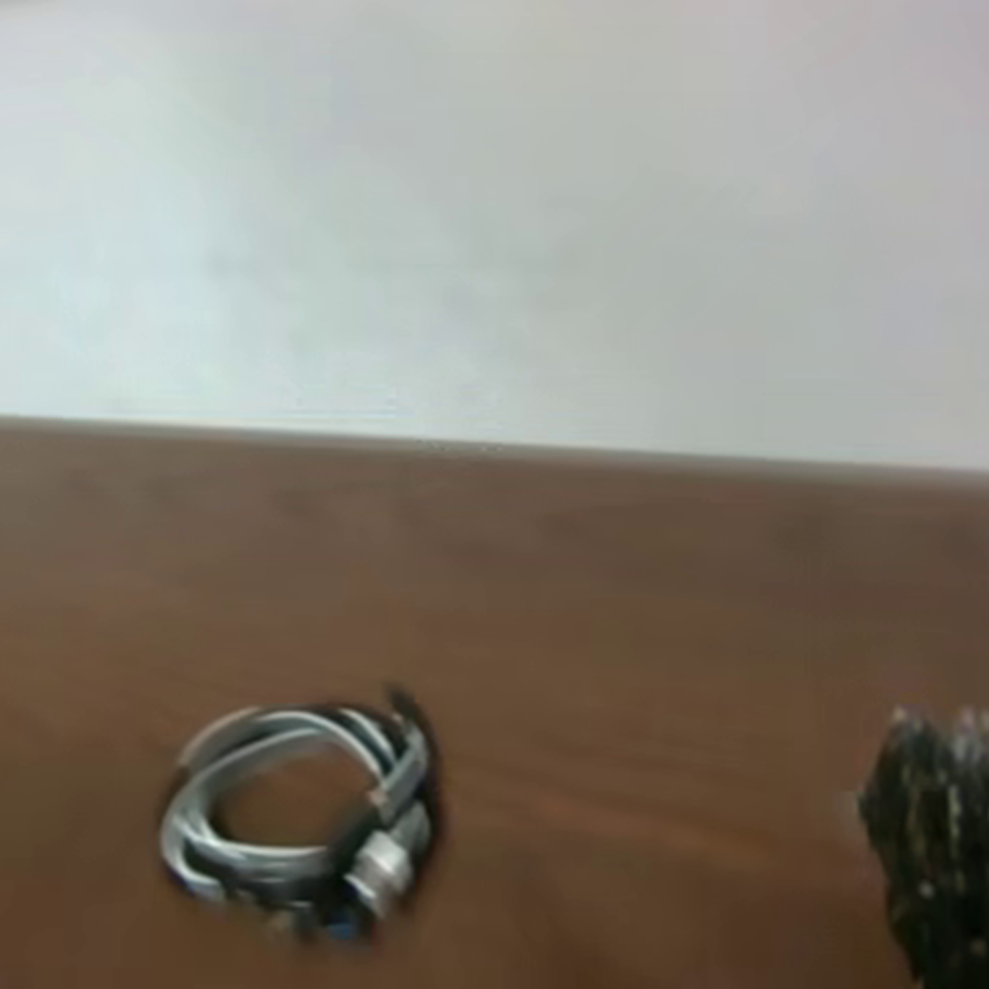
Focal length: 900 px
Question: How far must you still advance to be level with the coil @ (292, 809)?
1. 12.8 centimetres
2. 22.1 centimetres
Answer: 2

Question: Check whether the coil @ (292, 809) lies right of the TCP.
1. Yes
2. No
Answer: 2

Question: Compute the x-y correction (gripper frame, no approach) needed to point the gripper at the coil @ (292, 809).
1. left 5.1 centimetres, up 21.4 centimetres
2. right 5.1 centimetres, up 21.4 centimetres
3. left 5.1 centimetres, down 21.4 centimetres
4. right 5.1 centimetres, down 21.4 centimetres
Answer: 3

